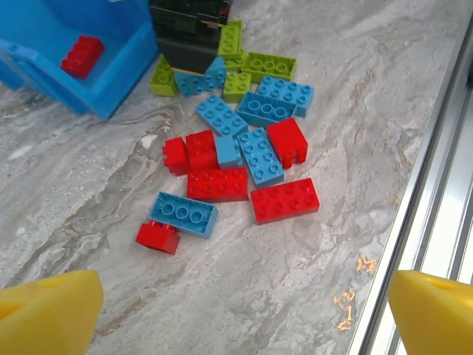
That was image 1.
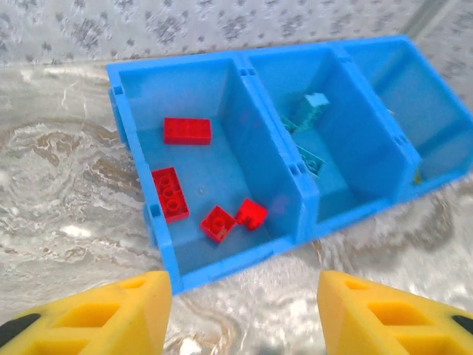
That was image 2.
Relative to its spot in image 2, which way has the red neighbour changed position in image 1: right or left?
right
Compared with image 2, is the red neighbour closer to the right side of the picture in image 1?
yes
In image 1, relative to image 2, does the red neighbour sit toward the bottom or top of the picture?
bottom
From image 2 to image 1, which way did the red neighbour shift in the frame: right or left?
right
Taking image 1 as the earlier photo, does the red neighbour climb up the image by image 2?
yes
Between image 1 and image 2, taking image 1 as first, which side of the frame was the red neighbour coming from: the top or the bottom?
the bottom
